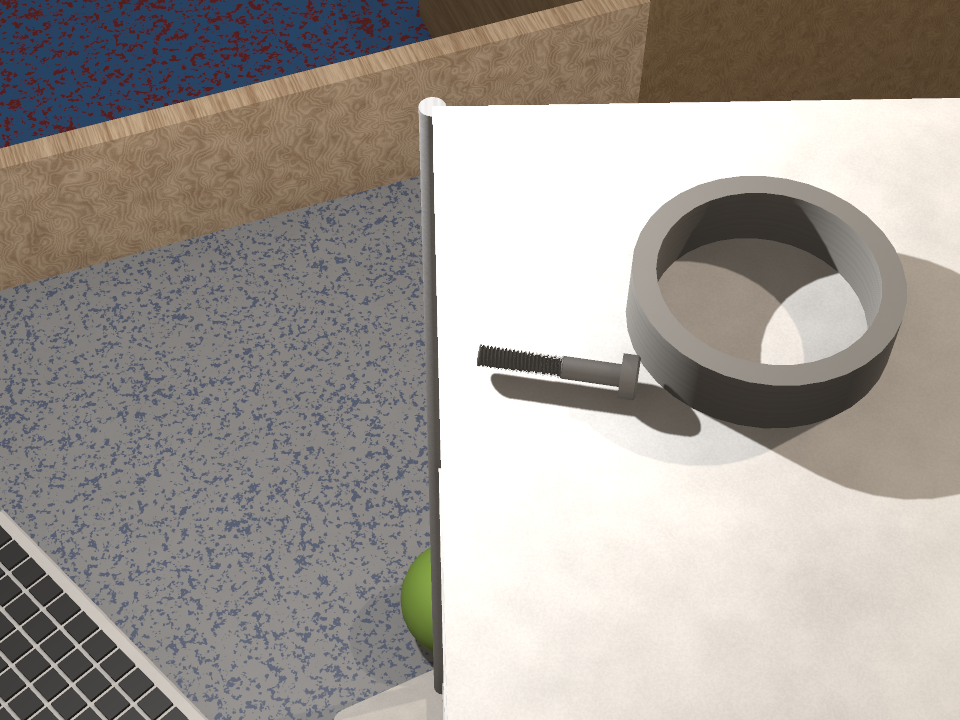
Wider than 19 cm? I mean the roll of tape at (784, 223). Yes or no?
No.

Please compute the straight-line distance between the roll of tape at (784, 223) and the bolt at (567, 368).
Around 10.4 cm.

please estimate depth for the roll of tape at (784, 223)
Around 57.4 cm.

